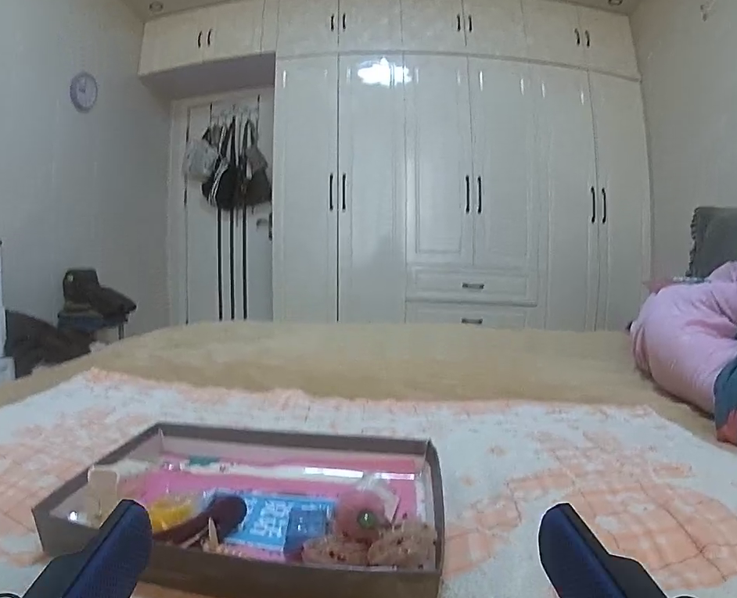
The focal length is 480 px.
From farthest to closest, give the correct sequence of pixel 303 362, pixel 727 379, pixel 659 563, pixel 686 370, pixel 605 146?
pixel 605 146
pixel 303 362
pixel 686 370
pixel 727 379
pixel 659 563

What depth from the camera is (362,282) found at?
2848 mm

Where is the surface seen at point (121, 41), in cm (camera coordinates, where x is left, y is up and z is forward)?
(158.7, 180.8, 257.9)

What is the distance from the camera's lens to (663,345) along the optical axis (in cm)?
81.1

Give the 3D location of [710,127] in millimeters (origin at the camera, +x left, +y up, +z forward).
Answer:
(-1758, 967, 1912)

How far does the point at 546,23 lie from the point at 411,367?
9.208ft

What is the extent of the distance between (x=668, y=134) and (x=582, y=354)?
6.571ft

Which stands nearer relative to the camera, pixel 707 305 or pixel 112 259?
pixel 707 305

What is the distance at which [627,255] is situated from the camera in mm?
2697

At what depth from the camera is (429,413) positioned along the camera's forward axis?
2.178ft

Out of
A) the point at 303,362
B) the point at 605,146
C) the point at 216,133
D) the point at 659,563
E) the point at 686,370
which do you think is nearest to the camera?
the point at 659,563

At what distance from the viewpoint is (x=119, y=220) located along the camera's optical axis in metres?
2.80

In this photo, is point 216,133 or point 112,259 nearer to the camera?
point 112,259

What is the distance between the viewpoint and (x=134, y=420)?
1.932ft

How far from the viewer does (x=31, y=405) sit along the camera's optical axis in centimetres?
60.3

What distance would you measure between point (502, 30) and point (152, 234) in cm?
278.4

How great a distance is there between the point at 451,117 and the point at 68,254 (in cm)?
233.7

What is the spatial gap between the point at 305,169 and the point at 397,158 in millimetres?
553

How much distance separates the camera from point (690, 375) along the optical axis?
707 millimetres

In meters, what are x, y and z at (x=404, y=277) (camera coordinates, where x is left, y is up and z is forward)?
(-0.213, 0.131, 2.829)

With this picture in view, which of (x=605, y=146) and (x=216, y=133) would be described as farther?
(x=216, y=133)

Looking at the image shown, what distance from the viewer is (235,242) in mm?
3434

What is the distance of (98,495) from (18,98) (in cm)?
240.6
